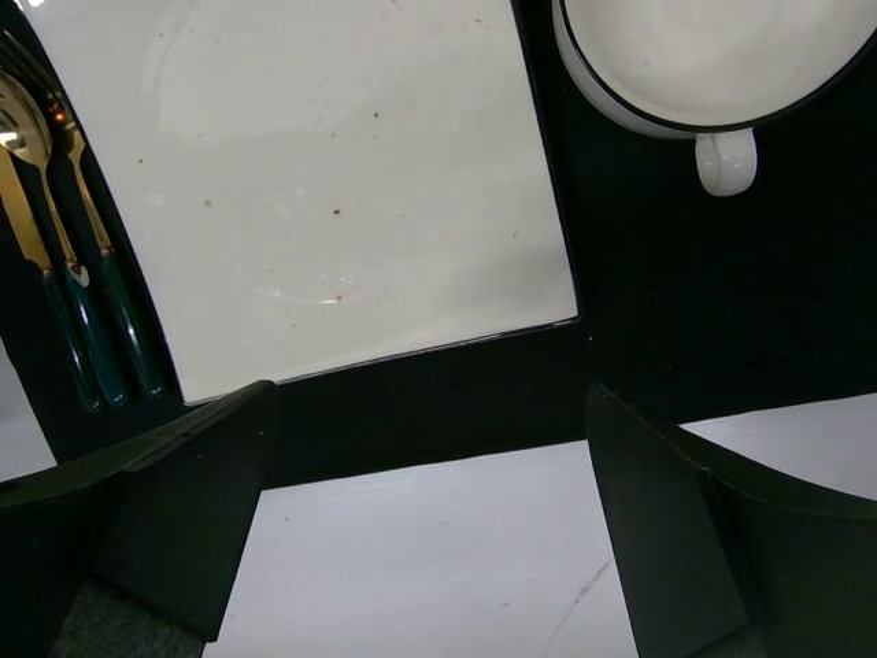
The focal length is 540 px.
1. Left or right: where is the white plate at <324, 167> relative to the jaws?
left
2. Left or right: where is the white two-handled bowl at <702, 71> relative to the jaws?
right
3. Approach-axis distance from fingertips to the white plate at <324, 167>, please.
approximately 5.4 in
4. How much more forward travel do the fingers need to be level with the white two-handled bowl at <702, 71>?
approximately 5.3 in
